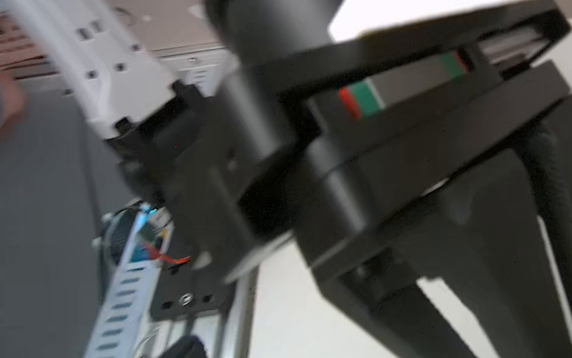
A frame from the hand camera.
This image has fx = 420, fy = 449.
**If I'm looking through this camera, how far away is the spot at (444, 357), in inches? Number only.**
4.0

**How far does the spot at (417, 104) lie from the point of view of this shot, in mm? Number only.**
70

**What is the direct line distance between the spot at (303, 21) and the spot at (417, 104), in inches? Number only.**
1.2

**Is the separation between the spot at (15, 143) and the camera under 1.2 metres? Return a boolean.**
True

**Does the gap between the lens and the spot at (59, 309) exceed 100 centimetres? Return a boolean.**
False

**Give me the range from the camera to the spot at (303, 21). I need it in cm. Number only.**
8.4

